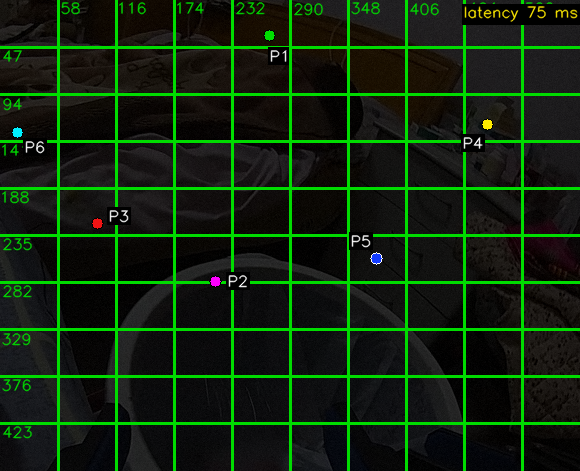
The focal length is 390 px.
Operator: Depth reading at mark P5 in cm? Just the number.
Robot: 94.6
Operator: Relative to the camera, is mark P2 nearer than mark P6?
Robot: Yes
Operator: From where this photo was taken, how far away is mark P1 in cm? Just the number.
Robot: 158.2
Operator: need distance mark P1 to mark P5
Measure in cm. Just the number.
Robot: 118.5
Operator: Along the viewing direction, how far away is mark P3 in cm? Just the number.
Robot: 50.5
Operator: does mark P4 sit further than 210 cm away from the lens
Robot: No
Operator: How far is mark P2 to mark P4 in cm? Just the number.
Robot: 105.9
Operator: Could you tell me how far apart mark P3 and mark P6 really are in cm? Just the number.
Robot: 18.5
